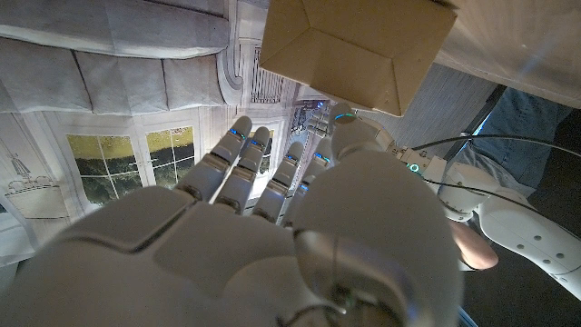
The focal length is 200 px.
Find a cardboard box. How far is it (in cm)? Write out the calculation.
Location: (359, 47)
Edges: (266, 23), (432, 62)
Apparent span = √((432 - 266)² + (62 - 23)²) = 171 px
Real span ≈ 14.5 cm
Distance from the camera = focal length × real span / apparent span = 200 × 14.5 / 171 = 17.0 cm
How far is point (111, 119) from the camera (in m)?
0.581
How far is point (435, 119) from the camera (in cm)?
176.0
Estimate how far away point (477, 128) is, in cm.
155.6
